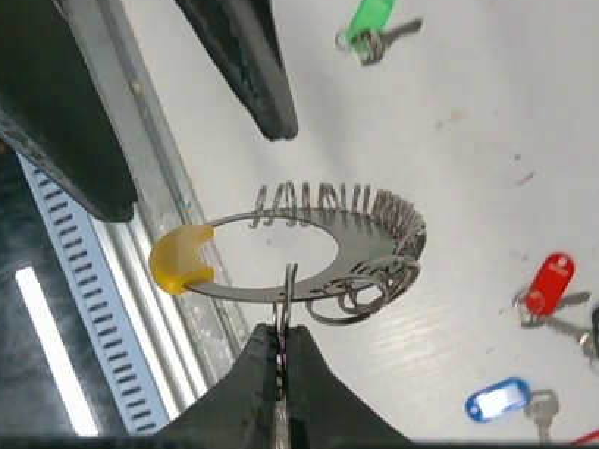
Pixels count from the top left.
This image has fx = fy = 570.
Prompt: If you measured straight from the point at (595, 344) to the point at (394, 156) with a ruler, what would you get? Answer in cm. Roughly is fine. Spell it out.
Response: twenty centimetres

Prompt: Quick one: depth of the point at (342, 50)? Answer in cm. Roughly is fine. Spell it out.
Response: forty-three centimetres

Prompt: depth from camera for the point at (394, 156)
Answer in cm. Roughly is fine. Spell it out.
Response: forty-two centimetres

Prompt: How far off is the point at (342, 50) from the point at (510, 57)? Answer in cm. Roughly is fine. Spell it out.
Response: twelve centimetres

